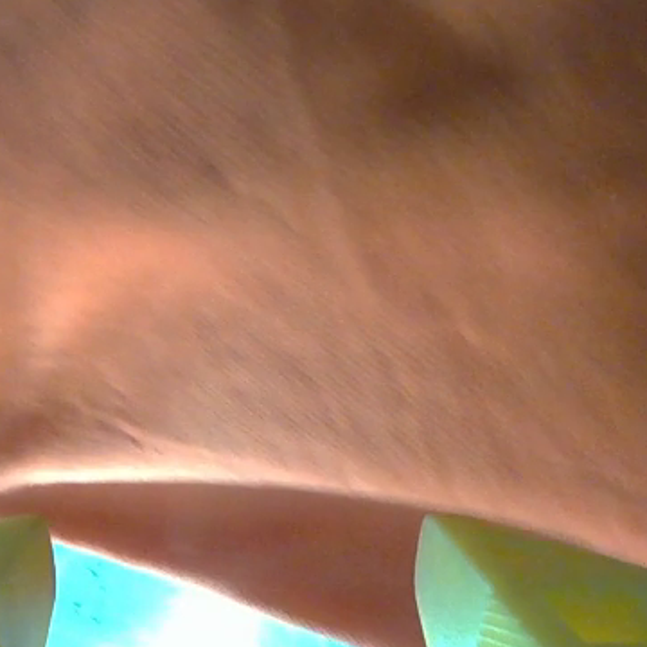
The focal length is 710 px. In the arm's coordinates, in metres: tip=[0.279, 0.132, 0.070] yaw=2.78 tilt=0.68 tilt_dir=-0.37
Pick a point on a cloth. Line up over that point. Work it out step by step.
Cloth: at (270, 205)
Going straight down, the gripper lands at: (400, 388)
Gap right in the picture ≈ -0.028 m
Gap up in the picture ≈ 0.029 m
Picture right, in the arm's axes = (cos(yaw), sin(yaw)) = (cos(2.78), sin(2.78)) = (-0.935, 0.354)
Picture up, in the arm's axes = (-sin(yaw), cos(yaw)) = (-0.354, -0.935)
Move = gap right × picture right + gap up × picture up = -0.028 × (-0.935, 0.354) + 0.029 × (-0.354, -0.935) = (0.016, -0.037) m
Target = tip + move = (0.279, 0.132) + (0.016, -0.037) = (0.295, 0.095) m
Distance to move = √(0.016² + (-0.037)²) = 0.040 m
Lined up before the move (within 0.02 m)? 0.040 ≥ 0.02, so no
